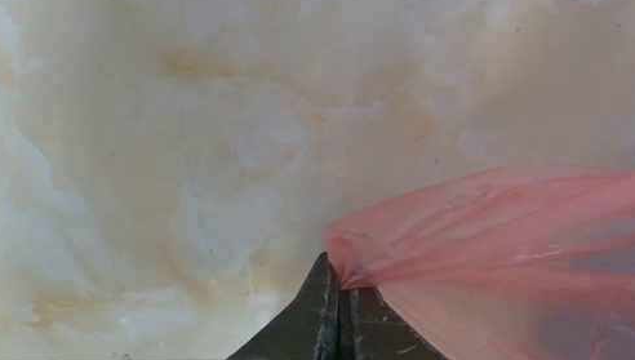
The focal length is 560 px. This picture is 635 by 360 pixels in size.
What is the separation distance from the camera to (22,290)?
0.14 metres

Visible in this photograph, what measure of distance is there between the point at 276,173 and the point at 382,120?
3.0cm

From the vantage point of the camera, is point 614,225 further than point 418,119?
Yes

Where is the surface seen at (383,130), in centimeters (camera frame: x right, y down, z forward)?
(1.7, -1.3, 14.5)

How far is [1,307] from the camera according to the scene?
0.471ft

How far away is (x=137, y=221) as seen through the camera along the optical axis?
142 mm

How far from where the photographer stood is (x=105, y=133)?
0.13m

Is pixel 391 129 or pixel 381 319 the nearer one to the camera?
pixel 381 319

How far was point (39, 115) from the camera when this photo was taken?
130 millimetres

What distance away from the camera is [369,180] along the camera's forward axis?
0.15 m

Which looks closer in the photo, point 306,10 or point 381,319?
point 381,319

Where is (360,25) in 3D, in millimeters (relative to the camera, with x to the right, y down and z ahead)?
(11, -37, 135)

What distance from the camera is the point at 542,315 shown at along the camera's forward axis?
186mm

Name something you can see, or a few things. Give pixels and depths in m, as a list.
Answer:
- draped trash bag [622,235]: 0.180 m
- counter [43,80]: 0.127 m

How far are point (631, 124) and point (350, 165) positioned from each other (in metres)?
0.08

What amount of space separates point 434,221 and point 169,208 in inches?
2.89

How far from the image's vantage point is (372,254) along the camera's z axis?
0.16 meters

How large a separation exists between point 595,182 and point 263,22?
0.360ft
